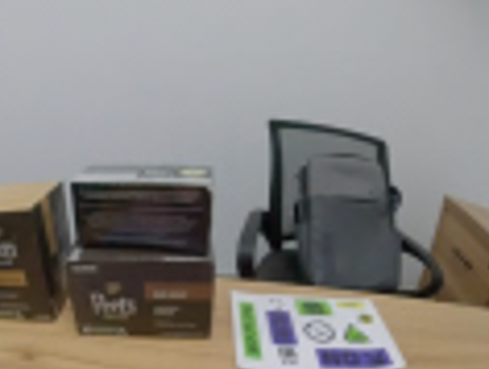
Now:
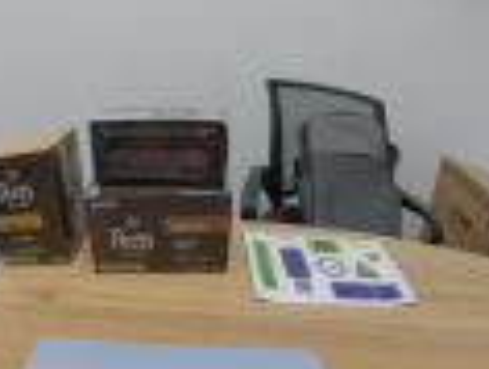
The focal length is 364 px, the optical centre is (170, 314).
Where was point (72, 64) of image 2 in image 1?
[76, 97]
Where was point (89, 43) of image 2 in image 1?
[93, 77]
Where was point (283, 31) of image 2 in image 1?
[287, 67]
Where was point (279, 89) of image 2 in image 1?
[280, 130]
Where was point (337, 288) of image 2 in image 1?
[323, 355]
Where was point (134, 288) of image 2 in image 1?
[115, 352]
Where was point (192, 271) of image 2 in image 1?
[174, 336]
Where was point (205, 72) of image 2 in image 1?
[207, 110]
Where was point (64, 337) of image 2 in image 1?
out of view
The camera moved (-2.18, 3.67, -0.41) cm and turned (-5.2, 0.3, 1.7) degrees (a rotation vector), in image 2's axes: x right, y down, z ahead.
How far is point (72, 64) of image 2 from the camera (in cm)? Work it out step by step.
In image 1: (76, 97)
Lens distortion: too large to triangulate
Depth by eye ≈ 123.8 cm
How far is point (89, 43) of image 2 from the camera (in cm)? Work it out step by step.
In image 1: (93, 77)
Lens distortion: too large to triangulate
Depth by eye ≈ 117.2 cm
